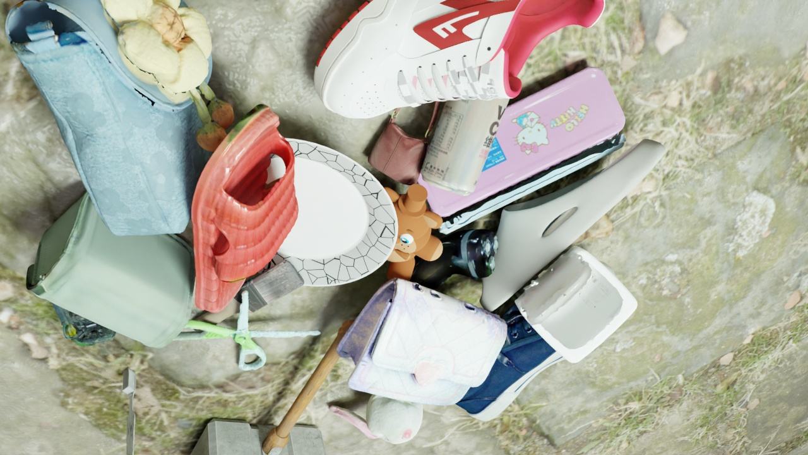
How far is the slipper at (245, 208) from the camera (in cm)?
48.6
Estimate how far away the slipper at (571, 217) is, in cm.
64.7
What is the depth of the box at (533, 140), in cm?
60.9
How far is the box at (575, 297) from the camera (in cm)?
62.6
